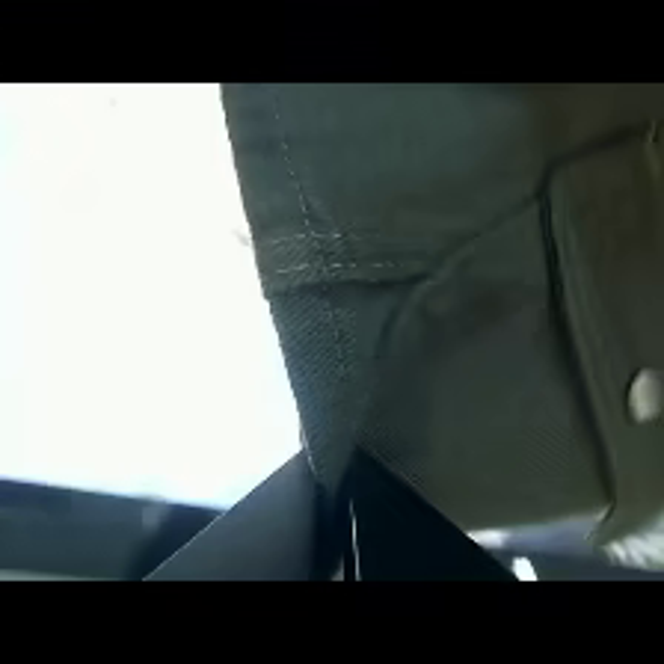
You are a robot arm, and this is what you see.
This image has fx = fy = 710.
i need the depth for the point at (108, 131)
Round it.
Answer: 23 centimeters.
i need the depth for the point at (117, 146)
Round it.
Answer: 23 centimeters.
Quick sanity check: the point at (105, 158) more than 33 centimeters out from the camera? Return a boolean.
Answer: False
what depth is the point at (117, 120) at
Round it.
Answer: 23 centimeters.
